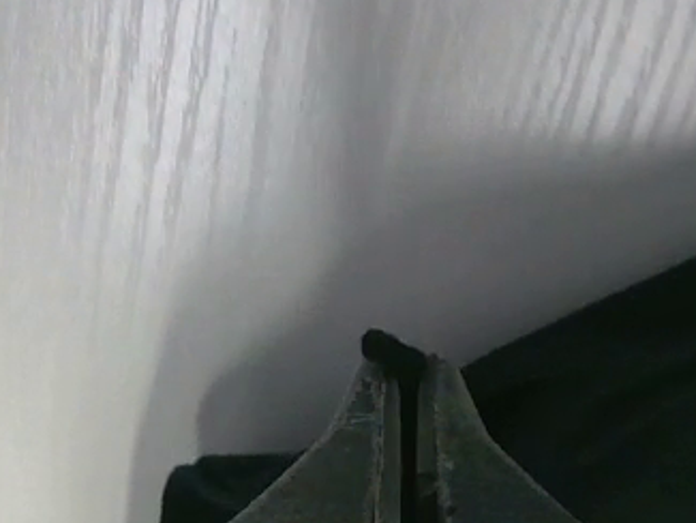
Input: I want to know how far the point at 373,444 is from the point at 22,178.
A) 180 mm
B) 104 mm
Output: B)
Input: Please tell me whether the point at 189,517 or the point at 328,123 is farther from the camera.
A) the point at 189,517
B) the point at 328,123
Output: A)
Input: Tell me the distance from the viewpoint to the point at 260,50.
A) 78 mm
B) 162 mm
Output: B)
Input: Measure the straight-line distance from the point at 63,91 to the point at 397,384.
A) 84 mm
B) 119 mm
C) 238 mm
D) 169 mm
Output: A)
